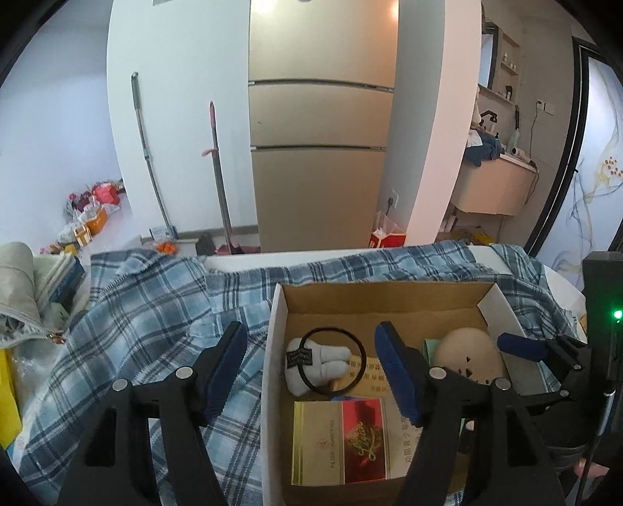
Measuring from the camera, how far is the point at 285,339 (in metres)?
0.205

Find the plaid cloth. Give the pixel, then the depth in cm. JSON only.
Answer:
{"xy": [155, 311], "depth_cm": 19.7}

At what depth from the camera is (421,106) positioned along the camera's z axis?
0.894m

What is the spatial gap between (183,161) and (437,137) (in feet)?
4.532

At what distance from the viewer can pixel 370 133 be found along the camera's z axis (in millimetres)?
793

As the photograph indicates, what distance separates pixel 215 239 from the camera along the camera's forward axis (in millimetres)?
1548

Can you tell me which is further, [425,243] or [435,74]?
[425,243]

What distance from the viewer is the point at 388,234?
130.1 cm

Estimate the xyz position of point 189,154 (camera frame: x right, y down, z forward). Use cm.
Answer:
(-71.5, -63.5, 117.6)

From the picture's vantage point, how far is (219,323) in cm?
21.5

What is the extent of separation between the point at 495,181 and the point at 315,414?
1537 mm

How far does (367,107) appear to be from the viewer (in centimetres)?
72.2

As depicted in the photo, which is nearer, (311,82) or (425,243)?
(311,82)

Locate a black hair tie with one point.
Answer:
[317,364]

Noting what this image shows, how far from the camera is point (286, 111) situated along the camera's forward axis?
2.316 ft

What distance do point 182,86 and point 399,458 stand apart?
153.1cm

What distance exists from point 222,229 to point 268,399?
61.99 inches

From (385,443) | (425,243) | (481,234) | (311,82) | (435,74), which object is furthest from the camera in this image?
(481,234)

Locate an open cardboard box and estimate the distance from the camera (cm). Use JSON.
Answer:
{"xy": [382, 299], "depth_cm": 22.1}

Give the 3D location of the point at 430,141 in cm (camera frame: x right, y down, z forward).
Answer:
(55.1, -56.3, 90.6)
